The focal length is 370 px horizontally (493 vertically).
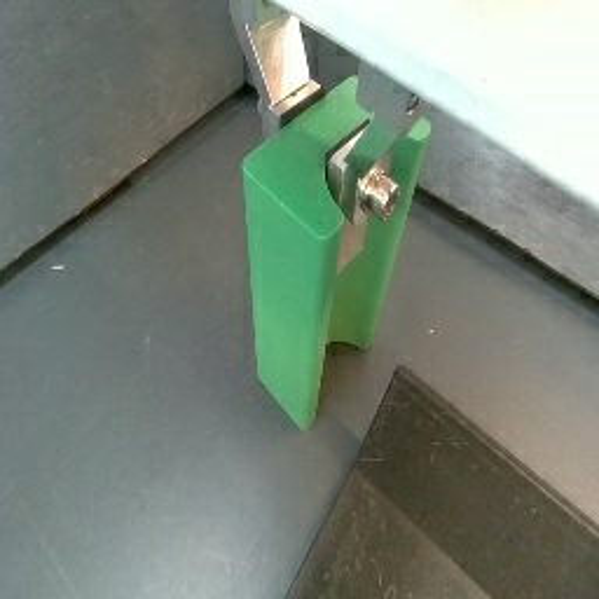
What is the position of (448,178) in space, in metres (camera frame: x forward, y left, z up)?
(0.241, -0.103, 0.061)

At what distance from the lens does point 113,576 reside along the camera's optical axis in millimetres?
149

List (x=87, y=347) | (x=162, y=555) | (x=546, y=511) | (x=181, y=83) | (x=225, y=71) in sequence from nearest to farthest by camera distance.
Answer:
1. (x=546, y=511)
2. (x=162, y=555)
3. (x=87, y=347)
4. (x=181, y=83)
5. (x=225, y=71)

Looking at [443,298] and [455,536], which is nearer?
[455,536]

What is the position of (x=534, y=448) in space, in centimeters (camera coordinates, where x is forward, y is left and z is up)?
(17.7, -11.8, -5.3)

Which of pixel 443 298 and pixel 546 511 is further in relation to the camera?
pixel 443 298

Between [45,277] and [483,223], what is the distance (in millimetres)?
273

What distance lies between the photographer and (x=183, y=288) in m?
0.218

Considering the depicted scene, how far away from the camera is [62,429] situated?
6.97 inches

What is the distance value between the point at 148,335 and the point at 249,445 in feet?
0.246

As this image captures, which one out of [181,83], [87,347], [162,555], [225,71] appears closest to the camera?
[162,555]

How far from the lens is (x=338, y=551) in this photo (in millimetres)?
148

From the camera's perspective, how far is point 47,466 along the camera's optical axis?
0.553 feet

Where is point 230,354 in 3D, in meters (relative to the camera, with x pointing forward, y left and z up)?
(0.198, 0.033, -0.021)

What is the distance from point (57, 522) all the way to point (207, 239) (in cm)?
13.8

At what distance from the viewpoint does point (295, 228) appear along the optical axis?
0.388 ft

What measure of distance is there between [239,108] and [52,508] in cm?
24.8

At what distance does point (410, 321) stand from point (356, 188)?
105mm

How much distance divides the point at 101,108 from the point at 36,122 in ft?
0.128

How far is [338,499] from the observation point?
0.519 feet

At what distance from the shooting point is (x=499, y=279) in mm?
226

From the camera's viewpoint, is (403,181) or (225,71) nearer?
(403,181)

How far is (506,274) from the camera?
22.8 centimetres
